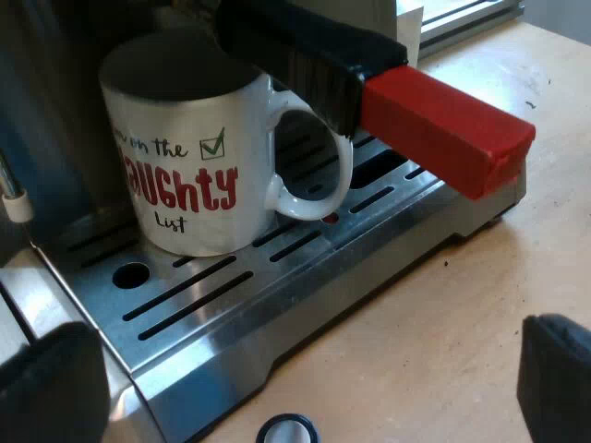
the drip tray located at (304, 278) further than 0.2 meters from cam
(yes/no) -> yes
How far is the mug located at (185, 166) from me, looking through this camera? -> 0.262 meters
Tell me the distance from the camera to the holder handle located at (304, 52). -> 0.172 meters
Measure the straight-line distance from the holder handle located at (304, 52) to the drip tray located at (304, 278). -> 0.149 meters
